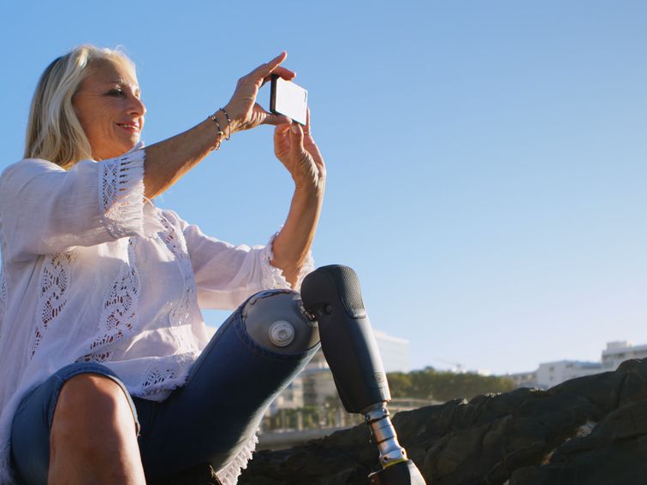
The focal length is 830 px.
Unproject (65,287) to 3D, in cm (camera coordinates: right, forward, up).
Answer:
(-73, 234, -13)

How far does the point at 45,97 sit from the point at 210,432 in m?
1.24

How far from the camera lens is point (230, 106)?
2.43 m

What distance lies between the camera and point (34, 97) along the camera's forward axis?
277 centimetres

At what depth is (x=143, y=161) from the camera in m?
2.22

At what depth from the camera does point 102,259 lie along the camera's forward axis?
242cm

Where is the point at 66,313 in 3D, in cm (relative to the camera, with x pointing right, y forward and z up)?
(-72, 230, -20)

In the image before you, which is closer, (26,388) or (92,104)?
(26,388)

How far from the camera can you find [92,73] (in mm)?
2739

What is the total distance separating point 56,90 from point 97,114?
0.49 ft

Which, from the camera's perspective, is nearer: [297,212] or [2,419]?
[2,419]

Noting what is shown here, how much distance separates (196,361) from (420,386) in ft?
258

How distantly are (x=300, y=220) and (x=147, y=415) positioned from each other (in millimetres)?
888

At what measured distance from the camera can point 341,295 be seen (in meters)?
1.95

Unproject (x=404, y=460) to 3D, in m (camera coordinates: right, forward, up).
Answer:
(0.18, 1.80, -0.48)

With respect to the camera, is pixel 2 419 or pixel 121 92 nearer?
pixel 2 419

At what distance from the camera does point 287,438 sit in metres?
31.1

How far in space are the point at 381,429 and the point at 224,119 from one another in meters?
1.02

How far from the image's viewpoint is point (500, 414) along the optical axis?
309cm

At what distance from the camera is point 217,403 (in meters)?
2.24

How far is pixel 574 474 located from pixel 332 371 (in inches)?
36.8
